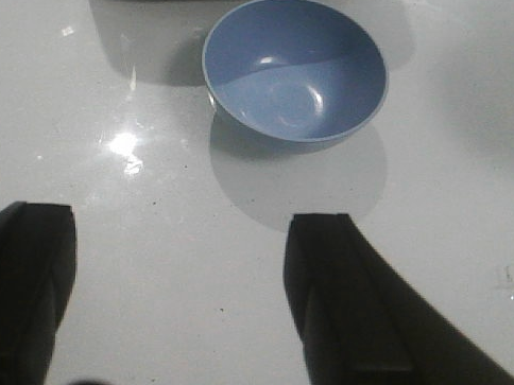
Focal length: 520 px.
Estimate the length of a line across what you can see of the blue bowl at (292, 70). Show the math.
Actual size ~ 13.3 cm
Opposite edges: (204, 45), (384, 96)
Apparent size = sqrt((384 - 204)**2 + (96 - 45)**2) = 187 px
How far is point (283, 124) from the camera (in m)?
0.414
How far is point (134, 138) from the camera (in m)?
0.407
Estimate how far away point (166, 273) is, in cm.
35.1
